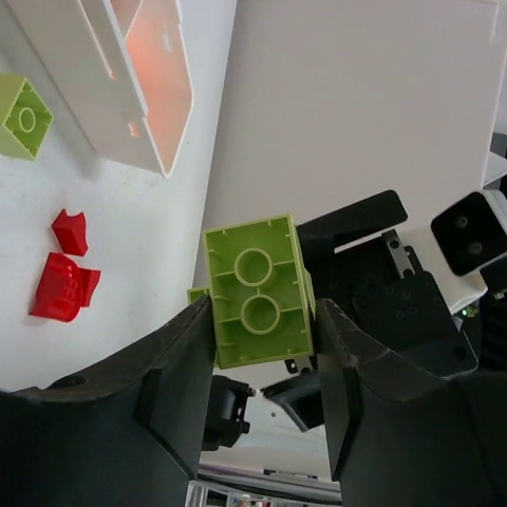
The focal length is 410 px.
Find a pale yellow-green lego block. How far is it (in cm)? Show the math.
Location: (258, 290)
Edges: (247, 223), (270, 360)
Size in the image = √((270 - 247)² + (360 - 223)²) = 139 px
True size ≈ 4.8 cm
Distance = focal length · true size / size in the image = 410 · 4.8 / 139 = 14.2 cm
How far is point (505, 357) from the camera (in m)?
3.522
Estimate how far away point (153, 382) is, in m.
0.074
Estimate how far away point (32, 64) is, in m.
0.250
